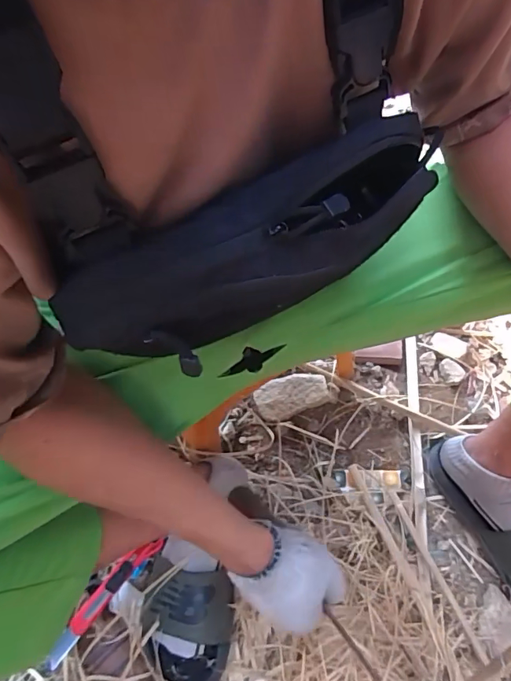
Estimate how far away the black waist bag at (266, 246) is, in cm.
26.4
